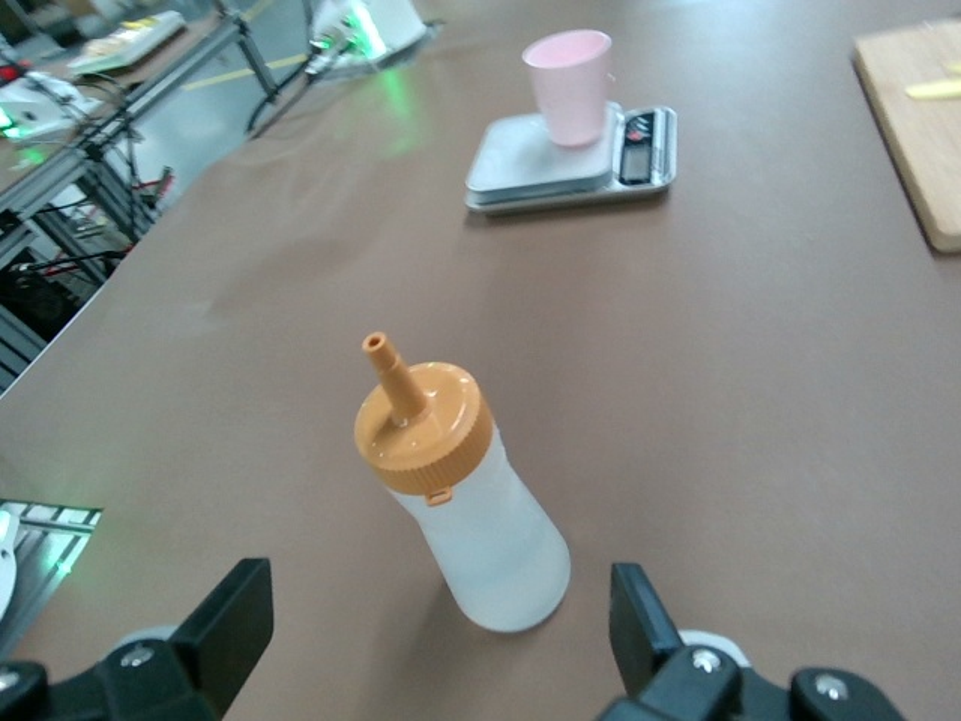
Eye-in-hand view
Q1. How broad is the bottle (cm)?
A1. 4.8 centimetres

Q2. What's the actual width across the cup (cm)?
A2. 6.6 centimetres

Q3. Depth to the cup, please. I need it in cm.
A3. 51.5 centimetres

